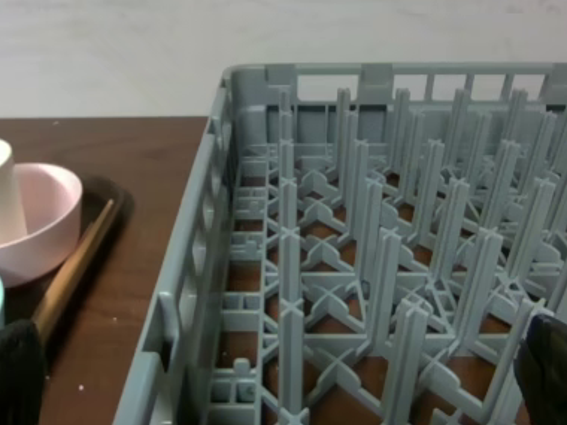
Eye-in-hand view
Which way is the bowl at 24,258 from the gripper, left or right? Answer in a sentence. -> I'm going with left.
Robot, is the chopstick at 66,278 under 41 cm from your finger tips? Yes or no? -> Yes.
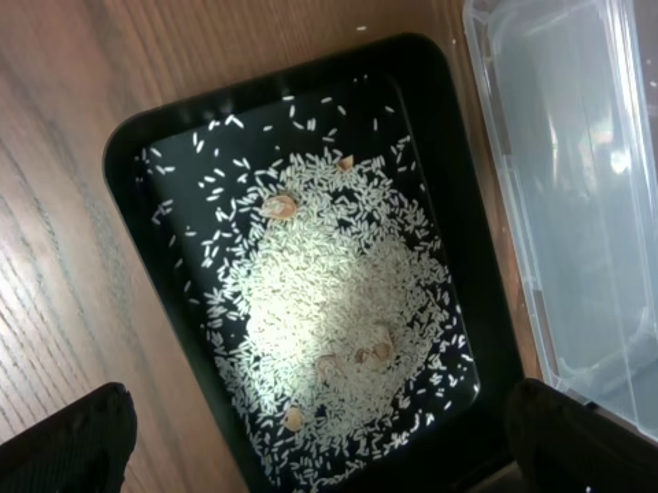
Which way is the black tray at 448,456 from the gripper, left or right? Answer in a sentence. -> I'm going with right.
